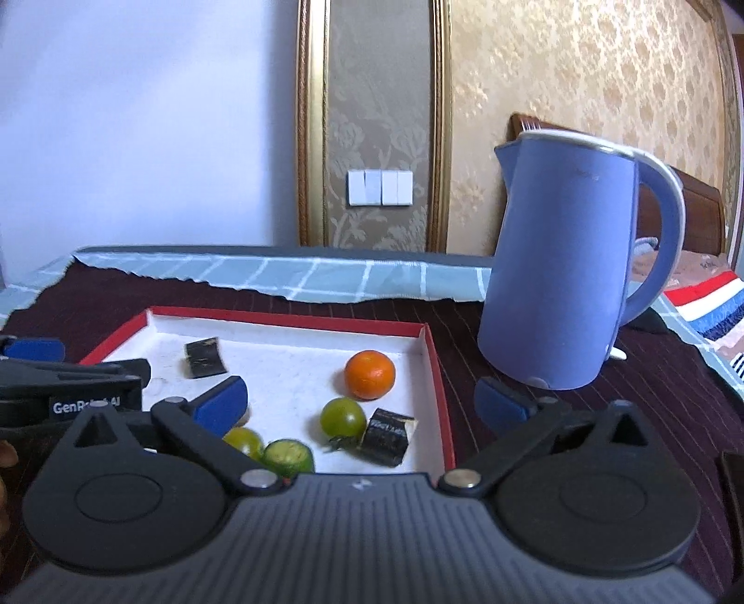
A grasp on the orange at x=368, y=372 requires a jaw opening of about 4.1cm.
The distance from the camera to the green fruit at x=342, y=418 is 22.2cm.
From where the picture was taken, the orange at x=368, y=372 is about 26.9cm away.
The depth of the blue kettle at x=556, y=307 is 26.6cm.
